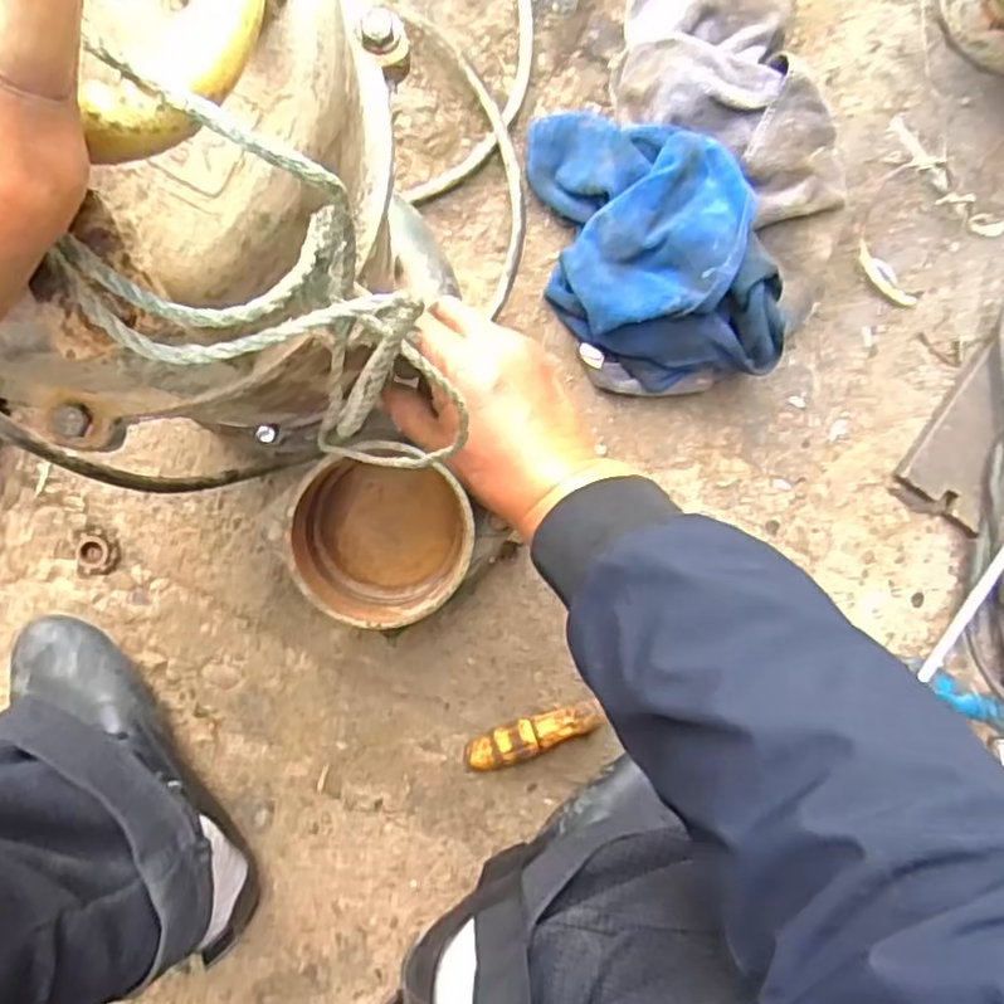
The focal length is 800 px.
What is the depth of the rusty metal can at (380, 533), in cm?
48.4
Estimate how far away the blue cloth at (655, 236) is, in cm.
57.3
